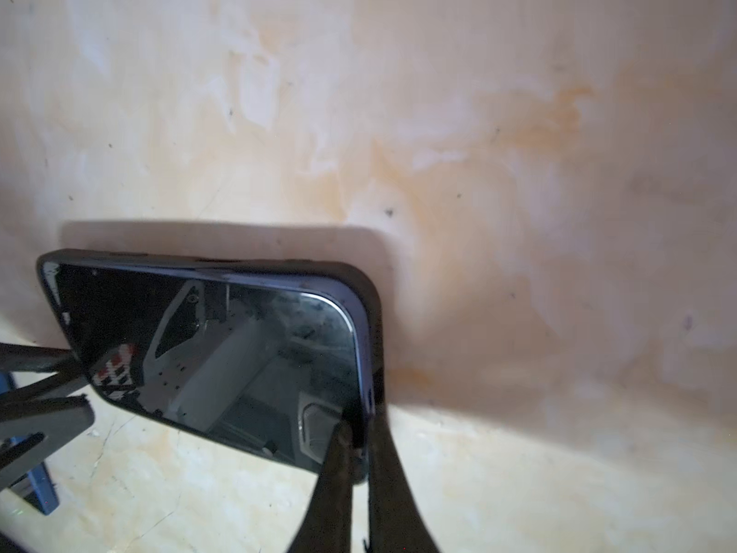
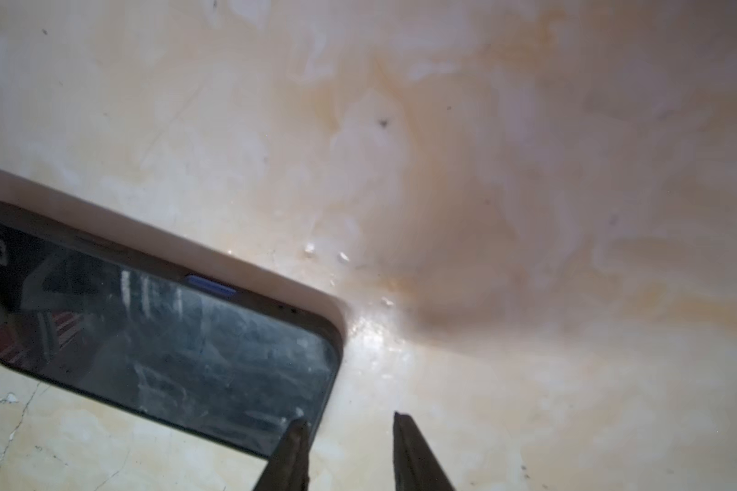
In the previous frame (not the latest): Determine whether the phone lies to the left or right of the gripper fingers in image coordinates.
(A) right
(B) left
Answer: (B) left
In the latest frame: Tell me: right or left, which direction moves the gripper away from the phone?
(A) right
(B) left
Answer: (A) right
